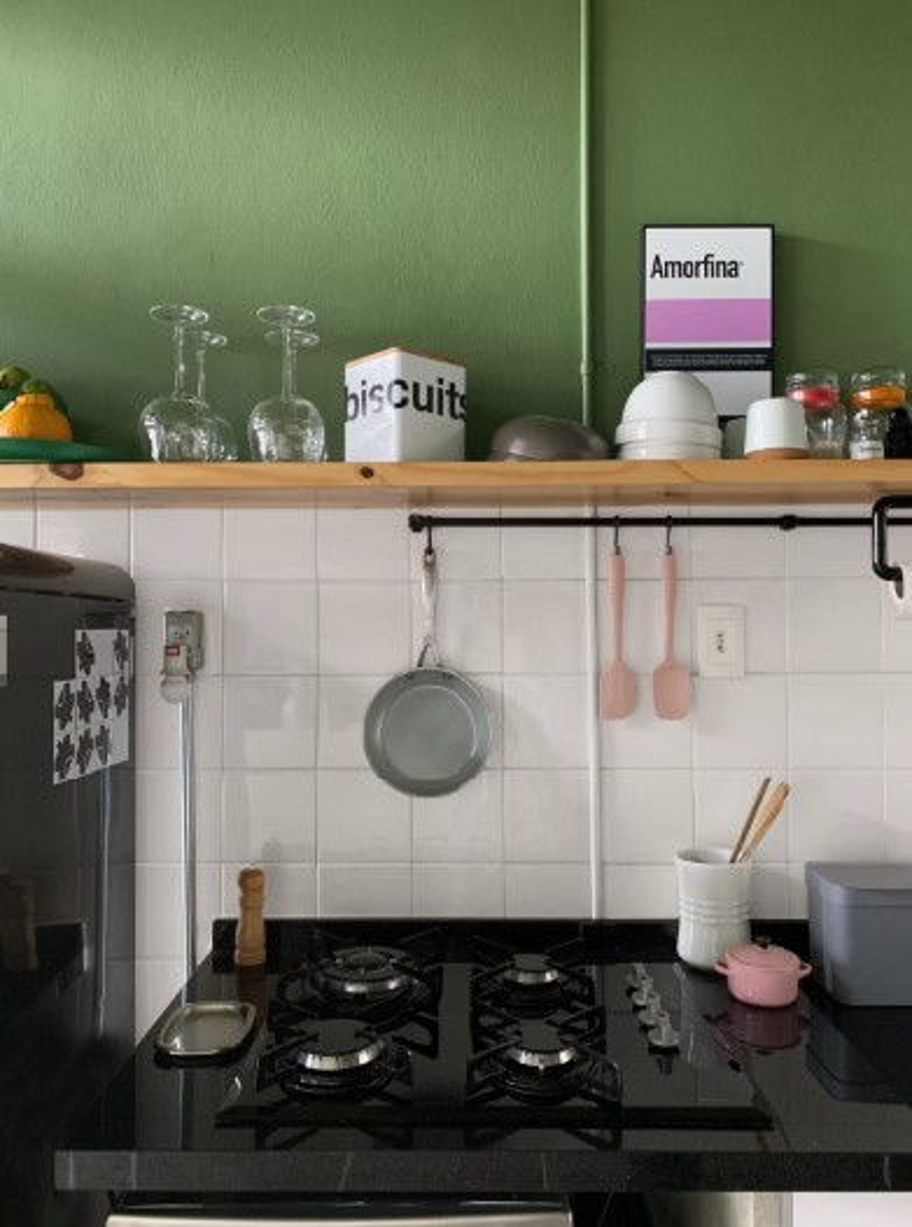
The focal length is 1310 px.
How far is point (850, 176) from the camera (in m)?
2.097
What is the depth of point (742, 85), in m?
2.097
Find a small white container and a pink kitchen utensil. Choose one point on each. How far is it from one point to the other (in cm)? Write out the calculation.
Small white container: pixel (404, 407), depth ≈ 189.6 cm
Pink kitchen utensil: pixel (616, 668), depth ≈ 205.4 cm
Offset in the image plane ≈ 50.4 cm
Depth offset = 205.4 - 189.6 = 15.8 cm
Straight-line distance = √(offset in the image plane² + depth offset²) = √(50.4² + 15.8²) = 52.8 cm
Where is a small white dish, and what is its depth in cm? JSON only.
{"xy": [668, 432], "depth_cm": 186.0}
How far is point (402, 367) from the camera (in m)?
1.895
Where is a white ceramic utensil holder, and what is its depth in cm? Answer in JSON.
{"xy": [712, 903], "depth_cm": 193.4}
